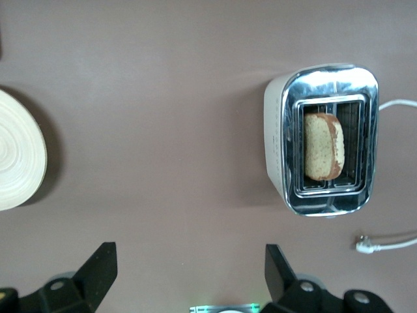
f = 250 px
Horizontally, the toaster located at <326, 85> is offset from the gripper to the right.
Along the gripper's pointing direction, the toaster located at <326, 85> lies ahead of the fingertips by 0.232 meters.
